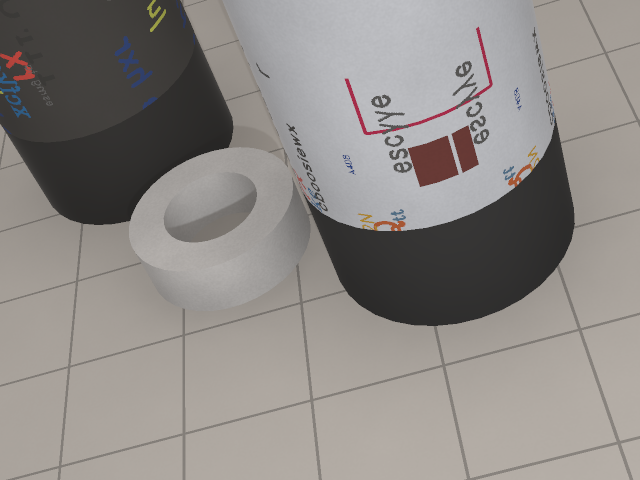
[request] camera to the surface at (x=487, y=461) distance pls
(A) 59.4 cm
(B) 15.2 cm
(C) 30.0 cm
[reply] C
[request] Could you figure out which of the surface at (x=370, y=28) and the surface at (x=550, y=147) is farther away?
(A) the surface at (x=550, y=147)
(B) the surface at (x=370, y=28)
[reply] A
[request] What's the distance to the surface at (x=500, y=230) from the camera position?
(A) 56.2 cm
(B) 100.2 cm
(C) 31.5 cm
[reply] C
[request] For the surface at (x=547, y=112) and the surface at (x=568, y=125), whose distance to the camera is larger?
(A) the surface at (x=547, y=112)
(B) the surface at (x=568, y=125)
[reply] B
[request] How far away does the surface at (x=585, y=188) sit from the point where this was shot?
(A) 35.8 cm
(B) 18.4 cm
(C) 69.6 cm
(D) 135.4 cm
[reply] A
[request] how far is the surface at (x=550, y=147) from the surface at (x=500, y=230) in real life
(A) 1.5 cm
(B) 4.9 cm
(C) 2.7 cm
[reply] C
